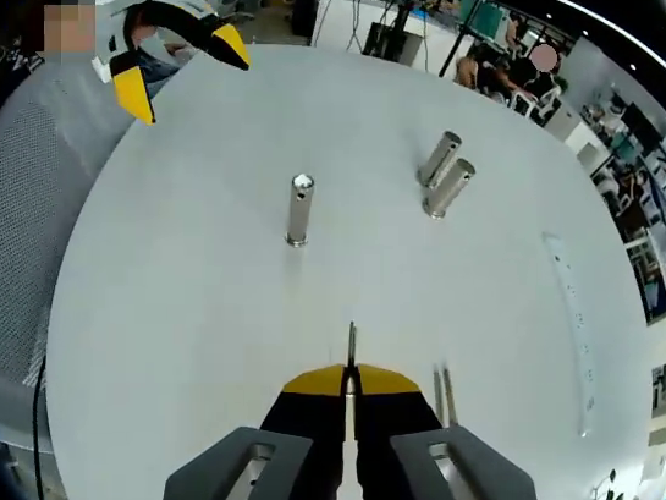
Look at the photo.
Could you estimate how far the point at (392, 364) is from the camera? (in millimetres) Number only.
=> 170
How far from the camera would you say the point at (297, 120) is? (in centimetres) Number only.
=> 27.9
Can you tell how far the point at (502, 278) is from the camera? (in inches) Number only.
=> 9.0
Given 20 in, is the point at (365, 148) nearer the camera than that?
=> yes
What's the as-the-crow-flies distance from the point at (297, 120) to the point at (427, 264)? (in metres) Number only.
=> 0.217
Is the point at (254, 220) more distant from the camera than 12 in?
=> no
